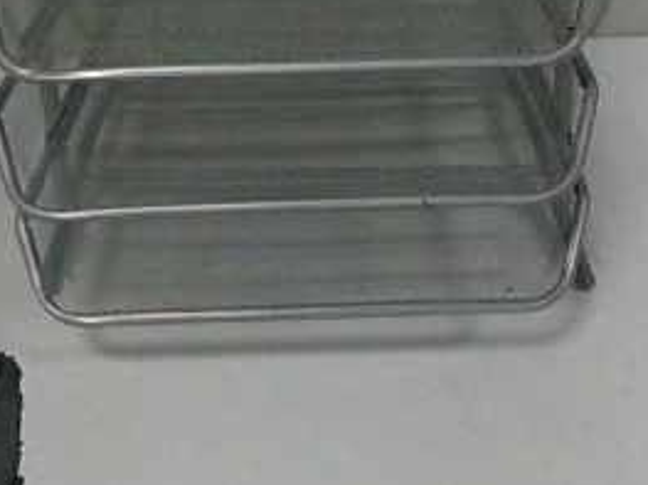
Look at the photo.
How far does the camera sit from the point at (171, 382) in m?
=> 0.478 m
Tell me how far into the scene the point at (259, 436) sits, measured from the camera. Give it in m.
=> 0.451 m
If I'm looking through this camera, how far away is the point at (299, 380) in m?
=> 0.478 m
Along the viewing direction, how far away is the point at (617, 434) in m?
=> 0.449 m
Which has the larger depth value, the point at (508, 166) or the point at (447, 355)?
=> the point at (508, 166)
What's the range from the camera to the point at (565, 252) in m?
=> 0.469 m
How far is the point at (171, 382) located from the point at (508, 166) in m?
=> 0.256 m
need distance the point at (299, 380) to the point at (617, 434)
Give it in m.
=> 0.146 m
